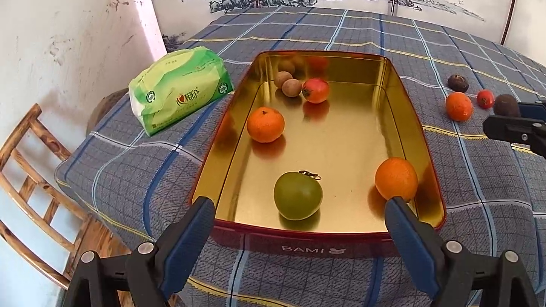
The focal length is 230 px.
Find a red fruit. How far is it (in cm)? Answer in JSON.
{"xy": [315, 90], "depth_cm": 26.9}
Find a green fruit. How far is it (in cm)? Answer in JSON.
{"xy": [298, 192], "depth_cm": 16.5}
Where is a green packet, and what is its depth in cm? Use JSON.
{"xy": [185, 80], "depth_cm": 25.8}
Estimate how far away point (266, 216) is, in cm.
18.4
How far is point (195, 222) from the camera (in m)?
0.082
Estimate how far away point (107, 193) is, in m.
0.185
